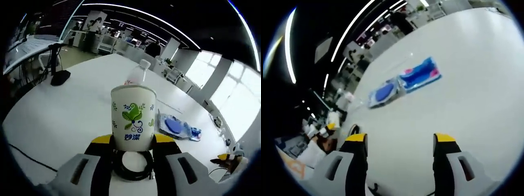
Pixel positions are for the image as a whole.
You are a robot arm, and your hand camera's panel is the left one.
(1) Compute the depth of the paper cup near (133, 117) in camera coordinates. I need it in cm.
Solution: 9 cm.
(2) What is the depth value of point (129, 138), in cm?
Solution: 9 cm.
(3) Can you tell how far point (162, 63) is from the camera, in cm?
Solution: 300 cm.
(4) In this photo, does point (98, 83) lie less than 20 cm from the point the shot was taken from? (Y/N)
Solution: N.
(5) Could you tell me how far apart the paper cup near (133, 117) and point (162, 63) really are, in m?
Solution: 3.39 m.
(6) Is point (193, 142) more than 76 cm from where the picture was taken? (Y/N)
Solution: N.
